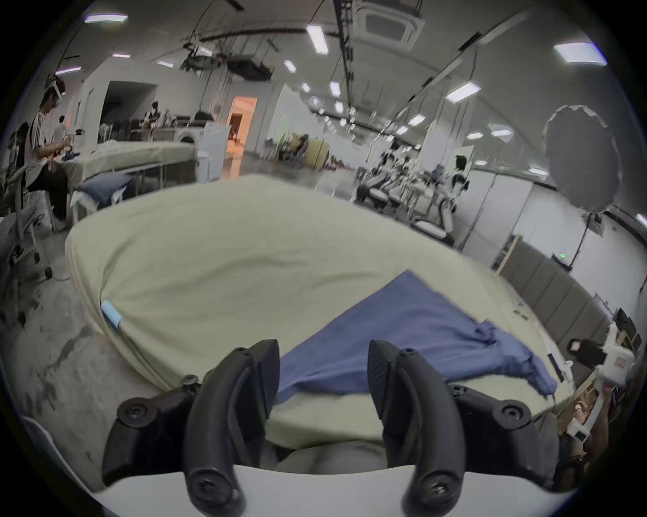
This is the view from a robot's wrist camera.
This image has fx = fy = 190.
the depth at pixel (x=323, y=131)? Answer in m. 7.1 m
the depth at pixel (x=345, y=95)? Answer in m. 6.2 m
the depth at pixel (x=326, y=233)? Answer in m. 0.6 m
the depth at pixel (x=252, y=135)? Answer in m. 5.8 m
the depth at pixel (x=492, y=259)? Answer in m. 2.2 m
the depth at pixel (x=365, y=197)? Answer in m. 3.8 m
